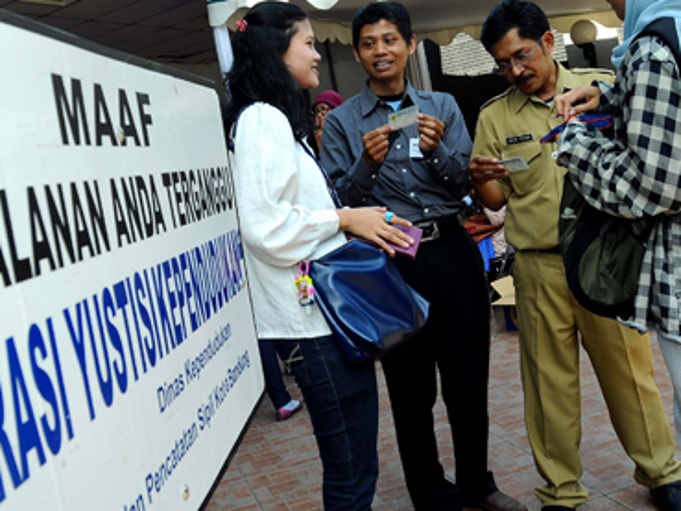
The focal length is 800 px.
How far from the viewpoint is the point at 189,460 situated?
145 centimetres

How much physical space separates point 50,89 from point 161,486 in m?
0.65

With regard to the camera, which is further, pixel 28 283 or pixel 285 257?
pixel 285 257

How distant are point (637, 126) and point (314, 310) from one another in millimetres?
960

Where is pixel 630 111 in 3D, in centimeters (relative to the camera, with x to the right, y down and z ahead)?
(75, -37, 212)

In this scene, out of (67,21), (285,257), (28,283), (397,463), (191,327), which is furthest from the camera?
(67,21)

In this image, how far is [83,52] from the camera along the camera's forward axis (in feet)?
4.06

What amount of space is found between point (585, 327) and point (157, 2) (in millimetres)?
5441

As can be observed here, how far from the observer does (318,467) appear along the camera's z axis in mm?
4266

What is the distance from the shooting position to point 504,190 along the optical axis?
338cm

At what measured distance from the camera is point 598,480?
361 centimetres

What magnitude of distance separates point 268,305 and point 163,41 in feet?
24.1

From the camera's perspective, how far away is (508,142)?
331 centimetres

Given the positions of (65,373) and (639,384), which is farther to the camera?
(639,384)

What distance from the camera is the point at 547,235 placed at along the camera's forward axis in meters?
3.15

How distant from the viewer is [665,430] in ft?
10.7

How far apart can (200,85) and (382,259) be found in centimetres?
71

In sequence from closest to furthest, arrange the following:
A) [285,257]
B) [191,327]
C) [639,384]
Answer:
[191,327] → [285,257] → [639,384]

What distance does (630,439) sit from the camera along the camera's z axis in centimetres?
330

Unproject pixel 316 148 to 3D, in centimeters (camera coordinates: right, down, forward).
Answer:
(-16, -70, 517)

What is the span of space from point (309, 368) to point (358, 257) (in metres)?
0.33

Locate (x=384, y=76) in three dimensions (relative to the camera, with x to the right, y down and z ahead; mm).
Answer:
(177, -725, 3235)
